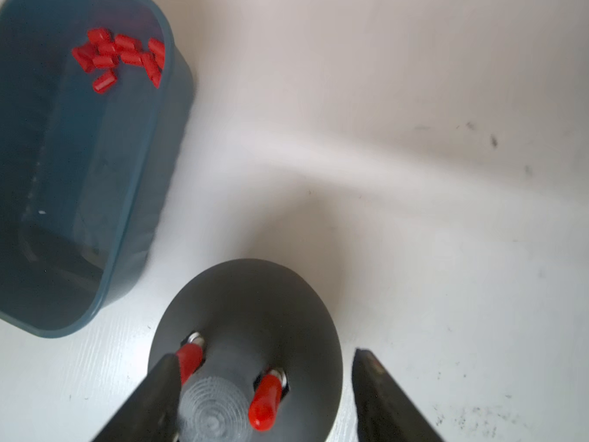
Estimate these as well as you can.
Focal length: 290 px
How much approach distance remains between the fingertips and the dome at pixel (310, 311)?

about 6.0 cm

Do we move right or left to line up with the dome at pixel (310, 311)?

right

